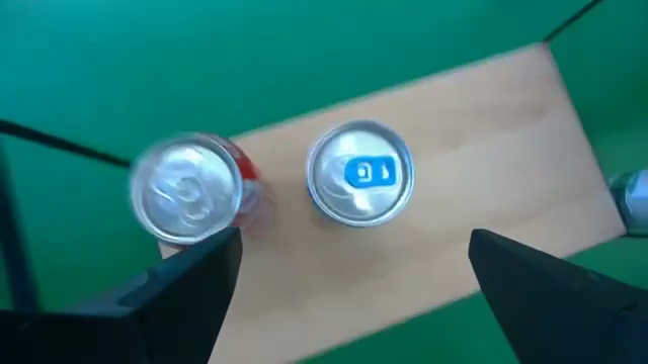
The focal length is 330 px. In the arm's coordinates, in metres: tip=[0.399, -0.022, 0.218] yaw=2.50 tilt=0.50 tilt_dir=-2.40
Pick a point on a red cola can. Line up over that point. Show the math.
Red cola can: pixel (187, 192)
Spot straight below the gripper: (318, 236)
Offset right in the picture: about -0.073 m
Offset up in the picture: about 0.023 m
Picture right, in the arm's axes = (cos(yaw), sin(yaw)) = (cos(2.50), sin(2.50)) = (-0.801, 0.598)
Picture up, in the arm's axes = (-sin(yaw), cos(yaw)) = (-0.598, -0.801)
Move = offset right * picture right + offset up * picture up = -0.073 * (-0.801, 0.598) + 0.023 * (-0.598, -0.801) = (0.045, -0.062) m
Target = tip + move = (0.399, -0.022) + (0.045, -0.062) = (0.444, -0.084) m
Distance to move = sqrt(0.045^2 + (-0.062)^2) = 0.077 m
Lined up before moving (within 0.02 m)? 0.077 >= 0.02, so no
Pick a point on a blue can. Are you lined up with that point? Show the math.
Blue can: pixel (360, 174)
Spot straight below the gripper: (318, 236)
Offset right in the picture: about 0.011 m
Offset up in the picture: about 0.031 m
Picture right, in the arm's axes = (cos(yaw), sin(yaw)) = (cos(2.50), sin(2.50)) = (-0.801, 0.598)
Picture up, in the arm's axes = (-sin(yaw), cos(yaw)) = (-0.598, -0.801)
Move = offset right * picture right + offset up * picture up = 0.011 * (-0.801, 0.598) + 0.031 * (-0.598, -0.801) = (-0.027, -0.018) m
Target = tip + move = (0.399, -0.022) + (-0.027, -0.018) = (0.372, -0.040) m
Distance to move = sqrt((-0.027)^2 + (-0.018)^2) = 0.032 m
Lined up (within 0.02 m)? 0.032 >= 0.02, so no
